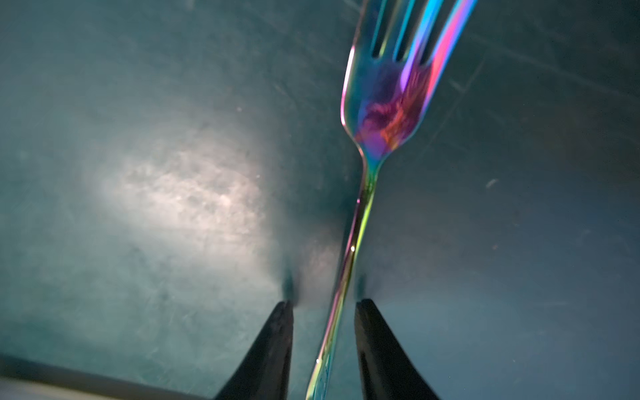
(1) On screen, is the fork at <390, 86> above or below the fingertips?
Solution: In the photo, the fork at <390, 86> is above the fingertips.
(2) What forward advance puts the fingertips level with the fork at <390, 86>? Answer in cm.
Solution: 0.8 centimetres from the fingertips.
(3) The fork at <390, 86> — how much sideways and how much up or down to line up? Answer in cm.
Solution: That's 1.5 centimetres right and 8.5 centimetres up.
